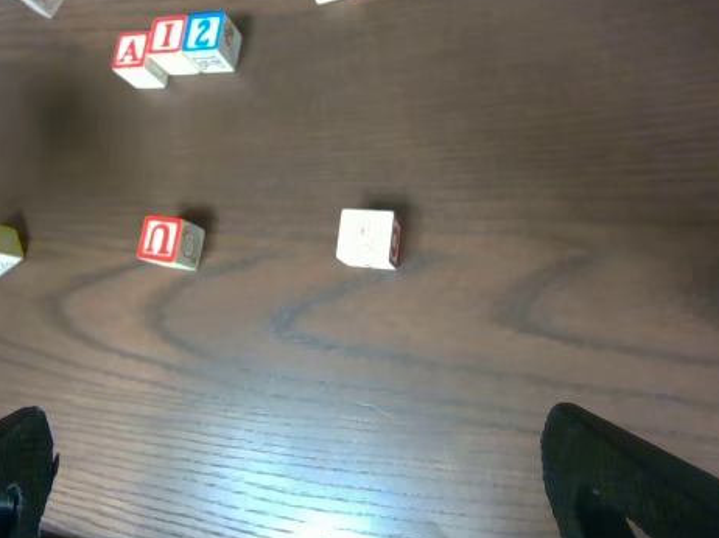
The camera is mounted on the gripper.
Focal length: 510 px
- When the white cube near (368, 244) is spotted before the pale cube near (212, 42) during a straight side-to-side glance across the photo, toward which side, right or left, is the glance moving?
(A) left
(B) right
- (A)
- In a left-right mirrored copy of the photo, which side of the white cube near (368, 244) is the pale cube near (212, 42) on, left or right?
(A) left
(B) right
- (B)
